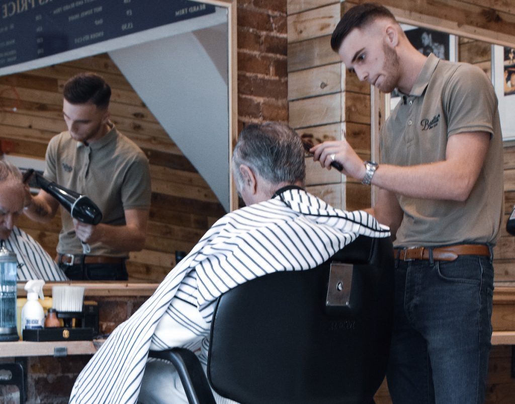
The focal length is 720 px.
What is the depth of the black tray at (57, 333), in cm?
225.6
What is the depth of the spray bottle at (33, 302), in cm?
230.3
